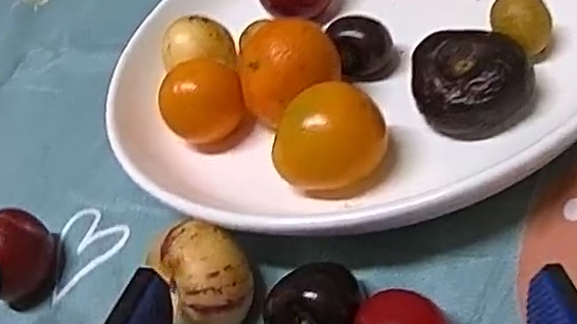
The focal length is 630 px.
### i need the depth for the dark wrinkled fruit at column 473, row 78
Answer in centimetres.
22.2 centimetres.

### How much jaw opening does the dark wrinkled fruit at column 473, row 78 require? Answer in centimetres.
4.6 centimetres.

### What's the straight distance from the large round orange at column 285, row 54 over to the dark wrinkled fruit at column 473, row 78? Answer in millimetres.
72 millimetres.

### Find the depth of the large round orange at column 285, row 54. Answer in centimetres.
24.2 centimetres.

